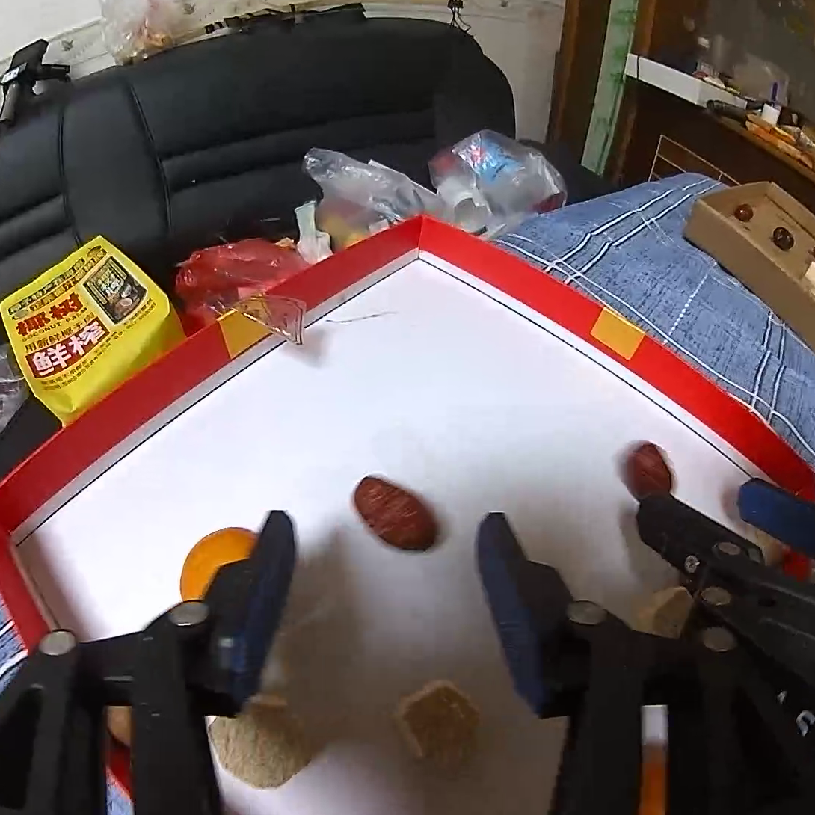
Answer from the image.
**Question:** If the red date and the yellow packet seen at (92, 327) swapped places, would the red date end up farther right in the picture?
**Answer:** no

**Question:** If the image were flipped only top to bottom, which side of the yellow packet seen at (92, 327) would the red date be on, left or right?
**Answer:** right

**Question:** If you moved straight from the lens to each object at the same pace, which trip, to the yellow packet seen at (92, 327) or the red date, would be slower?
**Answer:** the yellow packet

